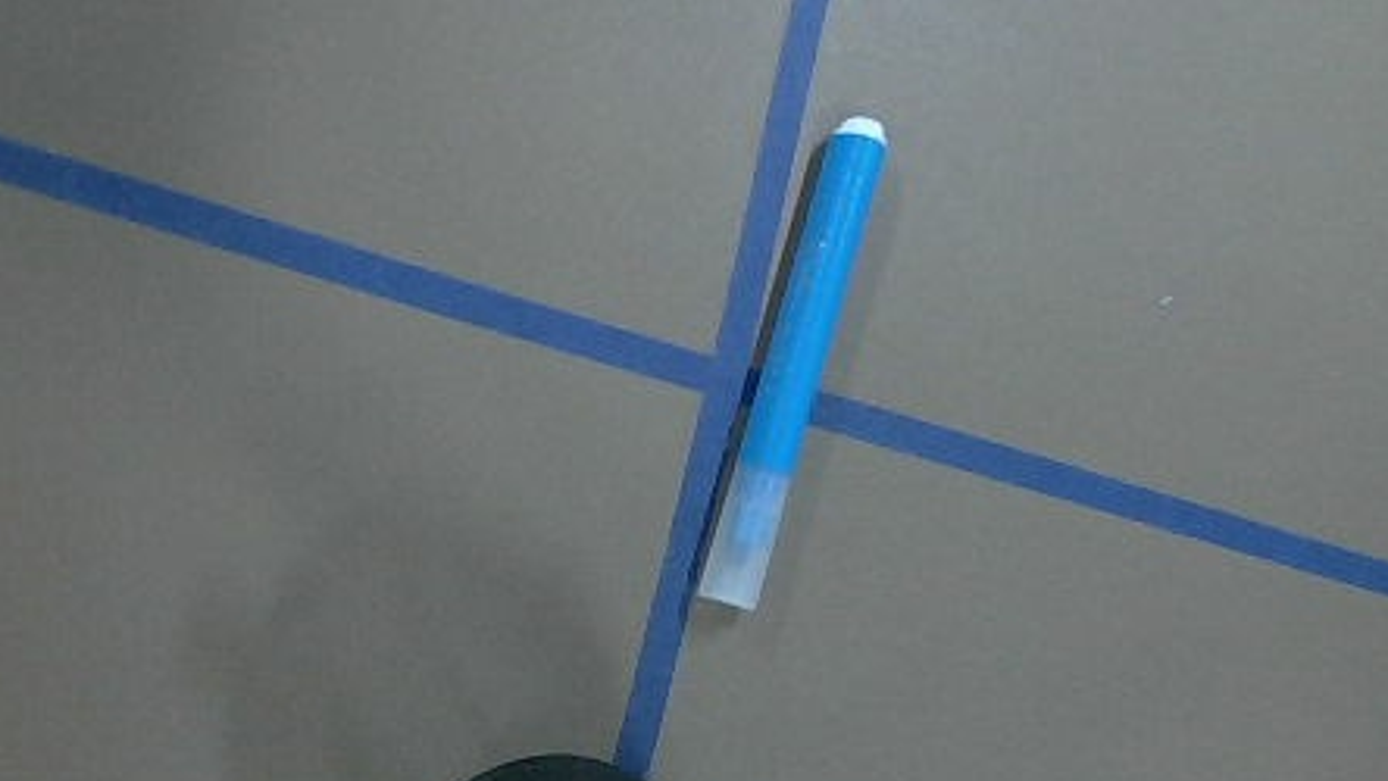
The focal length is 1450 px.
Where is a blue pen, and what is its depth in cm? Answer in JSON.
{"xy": [751, 510], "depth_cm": 36.9}
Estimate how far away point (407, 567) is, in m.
0.353
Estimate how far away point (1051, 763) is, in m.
0.400
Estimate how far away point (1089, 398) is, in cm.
41.4
